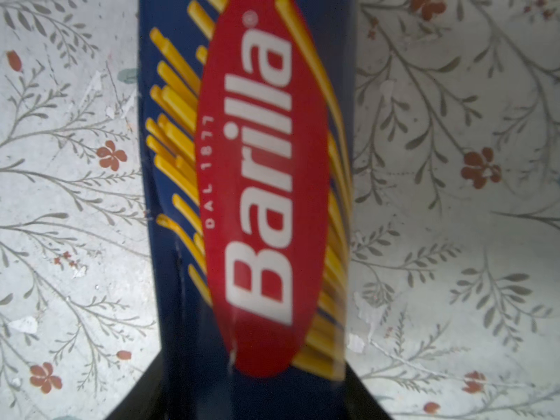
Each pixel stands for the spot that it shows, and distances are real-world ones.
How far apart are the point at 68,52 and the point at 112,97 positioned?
29mm

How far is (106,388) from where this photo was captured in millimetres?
122

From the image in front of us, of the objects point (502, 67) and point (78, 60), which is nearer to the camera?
point (78, 60)

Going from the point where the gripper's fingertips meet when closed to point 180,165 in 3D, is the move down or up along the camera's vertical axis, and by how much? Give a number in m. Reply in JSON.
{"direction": "up", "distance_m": 0.059}

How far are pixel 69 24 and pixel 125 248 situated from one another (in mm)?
105

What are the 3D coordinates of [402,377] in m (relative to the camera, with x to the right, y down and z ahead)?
(0.063, 0.083, 0.136)

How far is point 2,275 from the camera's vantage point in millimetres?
109

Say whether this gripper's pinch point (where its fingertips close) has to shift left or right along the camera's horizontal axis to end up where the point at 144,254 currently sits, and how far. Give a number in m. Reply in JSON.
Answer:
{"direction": "left", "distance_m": 0.058}

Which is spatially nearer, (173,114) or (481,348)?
(173,114)

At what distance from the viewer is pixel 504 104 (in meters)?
0.12

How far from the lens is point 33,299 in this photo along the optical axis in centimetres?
11.2

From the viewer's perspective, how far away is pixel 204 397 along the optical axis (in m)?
0.06

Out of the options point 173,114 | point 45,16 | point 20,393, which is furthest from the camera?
point 20,393

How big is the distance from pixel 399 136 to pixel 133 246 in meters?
0.14

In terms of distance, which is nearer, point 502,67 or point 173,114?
point 173,114

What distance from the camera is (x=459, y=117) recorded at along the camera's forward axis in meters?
0.12

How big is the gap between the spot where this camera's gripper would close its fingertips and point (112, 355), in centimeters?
8.7

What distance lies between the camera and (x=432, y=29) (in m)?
0.12

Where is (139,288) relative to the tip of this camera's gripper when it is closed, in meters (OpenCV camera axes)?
(-0.061, -0.009, 0.022)

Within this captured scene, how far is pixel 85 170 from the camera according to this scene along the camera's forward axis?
0.350 feet

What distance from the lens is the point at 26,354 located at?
115 mm

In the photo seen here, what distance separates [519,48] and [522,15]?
13 millimetres

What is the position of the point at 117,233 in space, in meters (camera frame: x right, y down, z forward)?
(-0.084, 0.011, 0.112)

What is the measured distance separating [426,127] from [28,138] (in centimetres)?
19.6

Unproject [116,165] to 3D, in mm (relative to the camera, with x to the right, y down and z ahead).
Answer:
(-82, -21, 108)

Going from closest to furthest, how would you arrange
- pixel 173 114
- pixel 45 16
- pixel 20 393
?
pixel 173 114 < pixel 45 16 < pixel 20 393

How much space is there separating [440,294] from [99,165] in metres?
0.18
